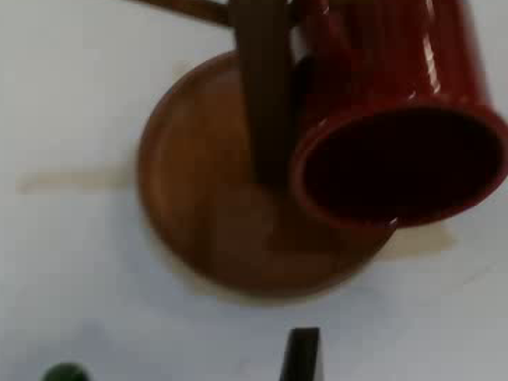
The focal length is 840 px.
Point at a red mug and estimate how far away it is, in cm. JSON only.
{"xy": [405, 143], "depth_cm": 41.8}
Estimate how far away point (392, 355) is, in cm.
42.2
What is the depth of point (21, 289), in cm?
43.6
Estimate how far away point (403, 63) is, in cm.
34.1
